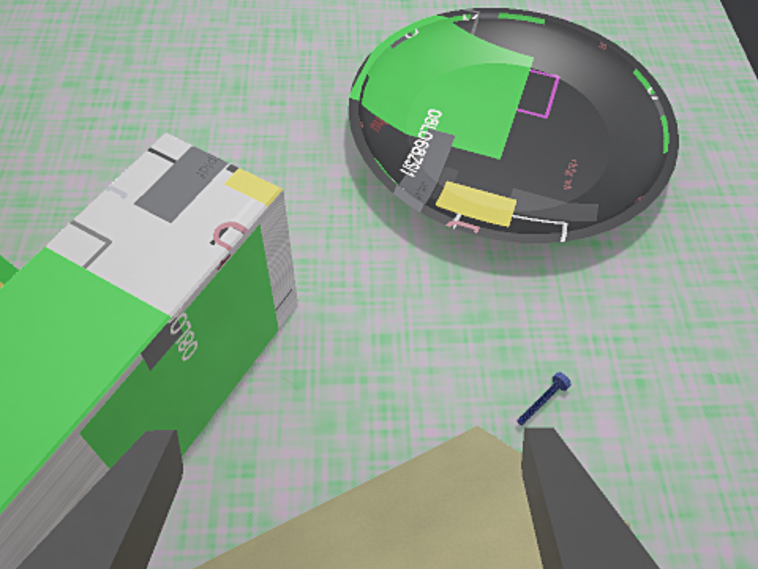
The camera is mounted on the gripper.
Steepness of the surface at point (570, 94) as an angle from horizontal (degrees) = 2 degrees
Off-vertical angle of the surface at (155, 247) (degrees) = 90 degrees
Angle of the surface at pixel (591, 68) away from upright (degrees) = 63 degrees
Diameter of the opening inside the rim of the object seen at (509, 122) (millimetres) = 142 mm
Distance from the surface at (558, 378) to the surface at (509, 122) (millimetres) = 136 mm
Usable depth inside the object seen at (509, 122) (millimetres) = 13 mm
